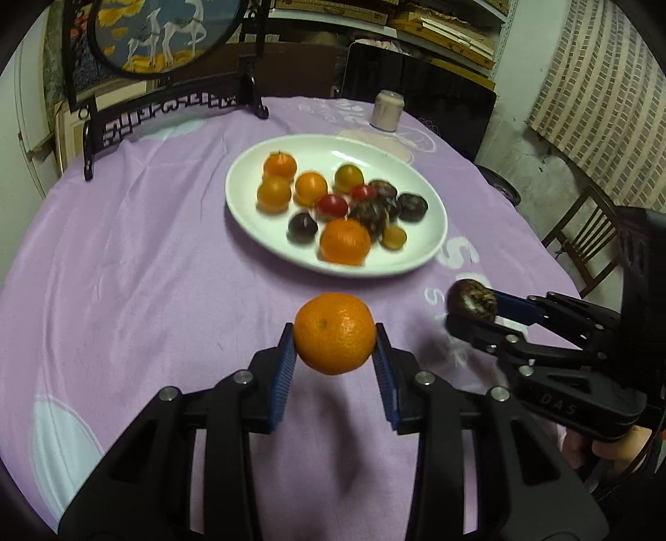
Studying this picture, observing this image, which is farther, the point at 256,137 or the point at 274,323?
the point at 256,137

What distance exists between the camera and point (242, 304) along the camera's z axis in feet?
0.649

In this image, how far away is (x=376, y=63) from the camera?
896mm

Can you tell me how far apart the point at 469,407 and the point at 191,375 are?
0.173m

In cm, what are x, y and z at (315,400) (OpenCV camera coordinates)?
(-1.2, 9.6, 16.1)

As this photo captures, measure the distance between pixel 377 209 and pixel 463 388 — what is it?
185 millimetres

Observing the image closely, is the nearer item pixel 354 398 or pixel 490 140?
pixel 354 398

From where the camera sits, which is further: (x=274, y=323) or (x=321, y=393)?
(x=274, y=323)

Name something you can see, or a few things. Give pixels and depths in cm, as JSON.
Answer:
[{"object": "white oval plate", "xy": [429, 250], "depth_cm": 24.0}]

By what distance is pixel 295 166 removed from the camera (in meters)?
0.287

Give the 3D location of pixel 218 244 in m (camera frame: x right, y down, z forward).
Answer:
(-0.111, -0.019, 0.230)

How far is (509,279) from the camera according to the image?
277 mm

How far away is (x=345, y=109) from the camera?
0.573 m

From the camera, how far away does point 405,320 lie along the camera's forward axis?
218 mm

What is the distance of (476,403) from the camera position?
0.065m

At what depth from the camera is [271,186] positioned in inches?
9.56

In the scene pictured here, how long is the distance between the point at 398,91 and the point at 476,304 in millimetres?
1253

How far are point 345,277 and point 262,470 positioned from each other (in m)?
0.176
